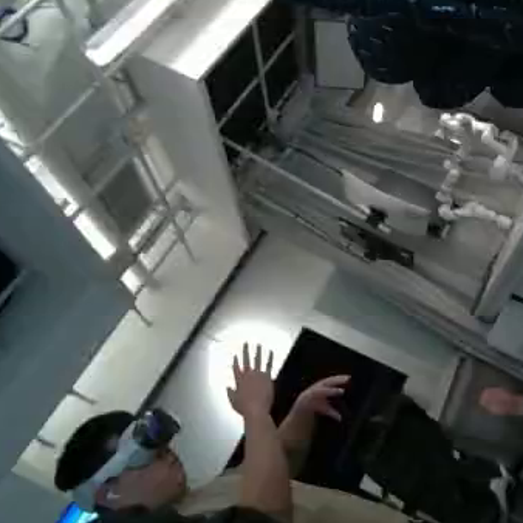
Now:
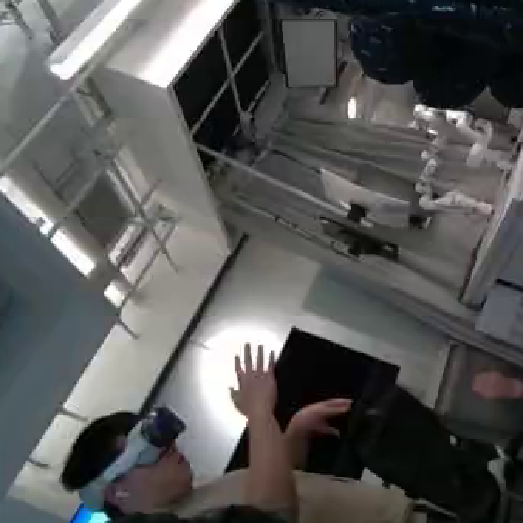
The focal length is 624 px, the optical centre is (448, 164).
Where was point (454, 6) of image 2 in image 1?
on the gripper
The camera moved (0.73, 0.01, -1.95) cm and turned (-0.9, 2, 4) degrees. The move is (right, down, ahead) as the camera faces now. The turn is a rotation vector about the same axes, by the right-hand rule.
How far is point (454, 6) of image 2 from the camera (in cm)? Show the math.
In image 1: it moves with the camera, so can't triangulate
Depth ≈ 10.0 cm
